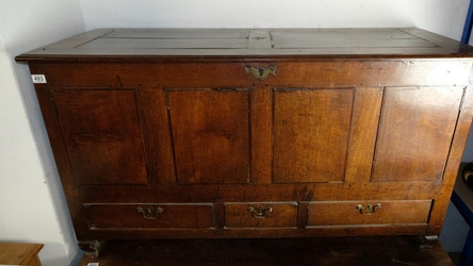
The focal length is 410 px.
What's the end-to-end length of the antique oak chest, in m? Number only.
1.28

Can you estimate how long the drawer front at pixel (150, 216) is, in m? Number only.
0.42

Report the point-to-point distance between the drawer front at pixel (150, 216) and the antique oak chest at pixel (256, 131). Measure in m. Number only.
0.47

Depth of the lift top chest lid from the viewer, in m? Number only.
1.30

